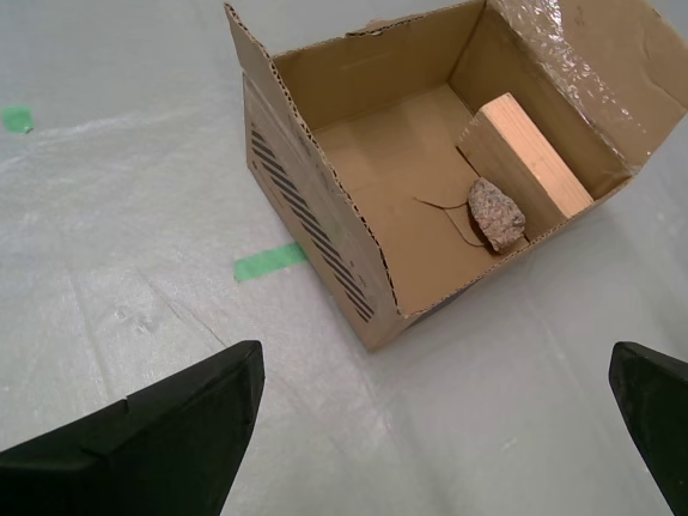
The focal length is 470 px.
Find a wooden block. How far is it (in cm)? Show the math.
Position in the image: (506, 149)
Edges: (477, 112), (563, 221)
Size in pixels = √((563 − 477)² + (221 − 112)²) = 139 px
Actual size ≈ 12.4 cm
Distance = focal length × actual size / size in pixels = 470 × 12.4 / 139 = 41.9 cm
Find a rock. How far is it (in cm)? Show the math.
Position in the image: (500, 220)
Edges: (474, 183), (515, 242)
Size in pixels = √((515 − 474)² + (242 − 183)²) = 72 px
Actual size ≈ 6.8 cm
Distance = focal length × actual size / size in pixels = 470 × 6.8 / 72 = 44.4 cm
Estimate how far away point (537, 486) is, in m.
0.385
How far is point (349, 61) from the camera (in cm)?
38.0
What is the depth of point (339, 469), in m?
0.353
